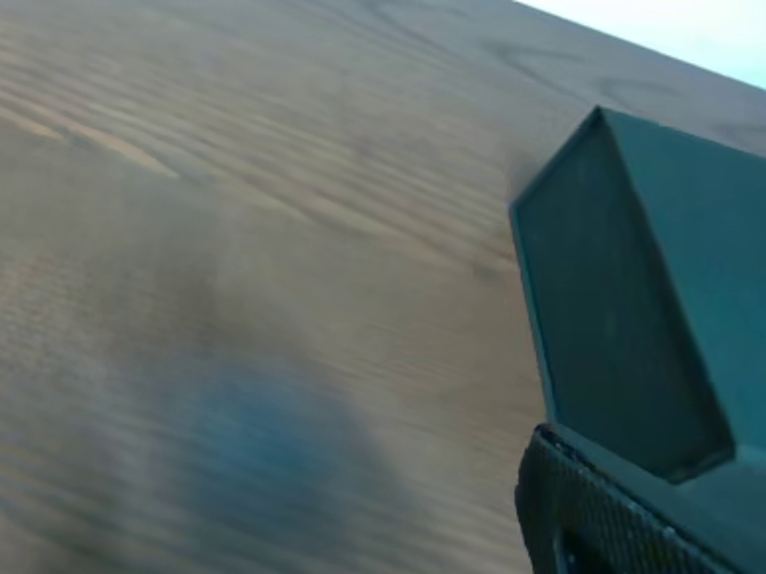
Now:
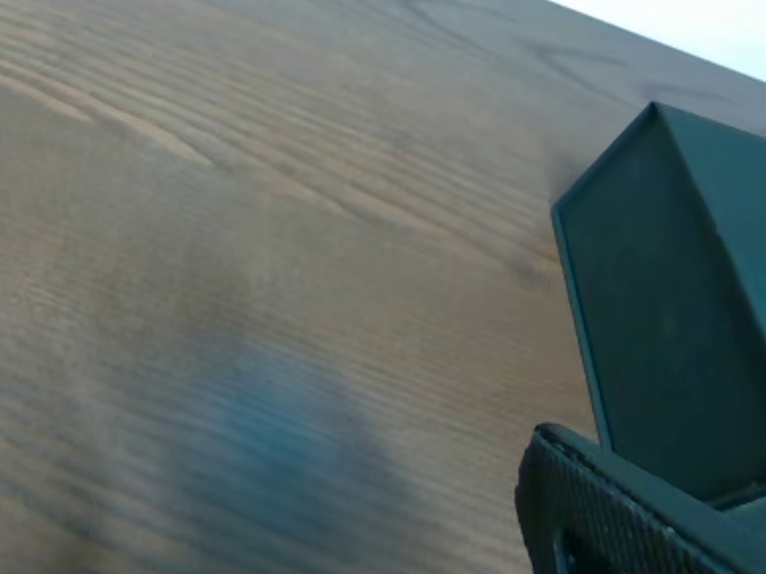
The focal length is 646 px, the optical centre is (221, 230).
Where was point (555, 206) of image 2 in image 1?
[512, 206]
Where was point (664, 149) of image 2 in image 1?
[607, 153]
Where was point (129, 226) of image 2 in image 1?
[100, 242]
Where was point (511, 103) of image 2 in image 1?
[471, 105]
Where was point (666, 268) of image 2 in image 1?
[608, 267]
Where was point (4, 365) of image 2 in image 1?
out of view
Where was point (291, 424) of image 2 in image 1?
[258, 428]
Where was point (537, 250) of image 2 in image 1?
[494, 249]
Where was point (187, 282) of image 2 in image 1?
[156, 294]
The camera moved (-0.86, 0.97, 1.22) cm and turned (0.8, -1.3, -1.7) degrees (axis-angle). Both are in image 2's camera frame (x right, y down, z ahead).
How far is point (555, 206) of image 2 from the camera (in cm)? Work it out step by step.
Same point in image 1: (512, 206)
Lens distortion: small
Corrected for the turn = (512, 206) rotated by (-0.8, 1.3, 1.7) degrees = (530, 224)
Disparity in x = 530 - 555 = -25 px
Pixels from centre = 530 - 221 = 309 px
Depth = (focal length * move right - pixels from centre * move ahead) / disparity = (646 * (-0.86) - 309 * 1.22) / (-25) = (-555.56 - 376.98) / (-25) = -932.54 / (-25) = 37.3 cm
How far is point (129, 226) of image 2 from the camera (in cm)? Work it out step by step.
Same point in image 1: (100, 242)
Lens distortion: small
Corrected for the turn = (100, 242) rotated by (-0.8, 1.3, 1.7) degrees = (115, 248)
Disparity in y = 248 - 226 = 22 px
Pixels from centre = 248 - 230 = 18 px
Depth = (focal length * move down - pixels from centre * move ahead) / disparity = (646 * 0.97 - 18 * 1.22) / 22 = (626.62 - 21.96) / 22 = 604.66 / 22 = 27.5 cm
